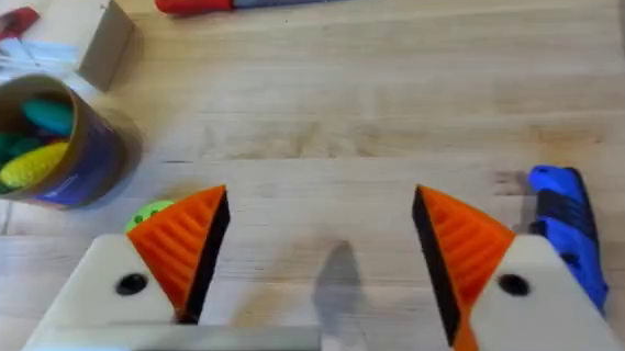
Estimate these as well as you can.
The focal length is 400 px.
Prompt: I'd like the distance from the camera to the surface at column 560, row 154.
[a] 41 centimetres
[b] 76 centimetres
[c] 22 centimetres
Response: a

Prompt: Which is closest to the camera between the surface at column 285, row 218 and the blue power screwdriver at column 560, row 222?
[a] the surface at column 285, row 218
[b] the blue power screwdriver at column 560, row 222
Response: b

Prompt: Find the depth of the surface at column 202, row 64.
[a] 52 centimetres
[b] 26 centimetres
Response: a

Prompt: Tell me: the surface at column 350, row 38 or the surface at column 312, row 274, which is nearer the camera?
[a] the surface at column 312, row 274
[b] the surface at column 350, row 38
Response: a

Prompt: How far do you reckon the surface at column 312, row 274 is from the blue power screwdriver at column 560, row 222?
[a] 54 centimetres
[b] 23 centimetres
[c] 36 centimetres
Response: b

Prompt: Could you estimate how far the surface at column 211, row 43 is from the camera?
[a] 31 centimetres
[b] 53 centimetres
[c] 19 centimetres
[d] 11 centimetres
Response: b

Prompt: I'd like the distance from the camera to the surface at column 177, row 144.
[a] 49 centimetres
[b] 98 centimetres
Response: a

